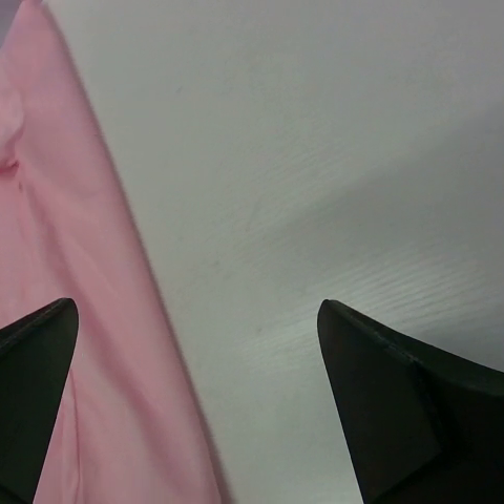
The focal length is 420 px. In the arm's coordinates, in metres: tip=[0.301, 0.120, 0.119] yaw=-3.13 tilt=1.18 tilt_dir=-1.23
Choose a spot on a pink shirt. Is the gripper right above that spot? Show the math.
Pink shirt: at (63, 263)
Going straight down, the gripper lands at: (317, 313)
Offset right in the picture ≈ -0.247 m
Offset up in the picture ≈ 0.054 m
Picture right, in the arm's axes = (cos(yaw), sin(yaw)) = (cos(-3.13), sin(-3.13)) = (-1.000, -0.012)
Picture up, in the arm's axes = (-sin(yaw), cos(yaw)) = (0.012, -1.000)
Move = offset right × picture right + offset up × picture up = -0.247 × (-1.000, -0.012) + 0.054 × (0.012, -1.000) = (0.248, -0.051) m
Target = tip + move = (0.301, 0.120) + (0.248, -0.051) = (0.549, 0.069) m
Distance to move = √(0.248² + (-0.051)²) = 0.253 m
Lined up (within 0.02 m)? 0.253 ≥ 0.02, so no
